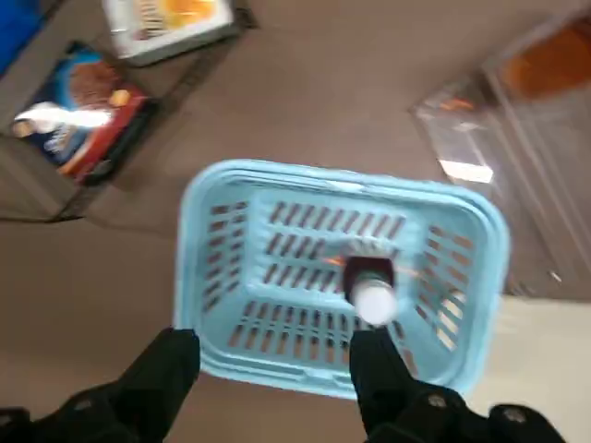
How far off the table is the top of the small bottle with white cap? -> Its top is 20.4 centimetres up.
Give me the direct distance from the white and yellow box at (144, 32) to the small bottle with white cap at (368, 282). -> The distance is about 43.0 centimetres.
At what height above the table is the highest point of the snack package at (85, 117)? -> It reaches 6.2 centimetres.
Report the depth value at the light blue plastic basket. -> 54.5 centimetres.
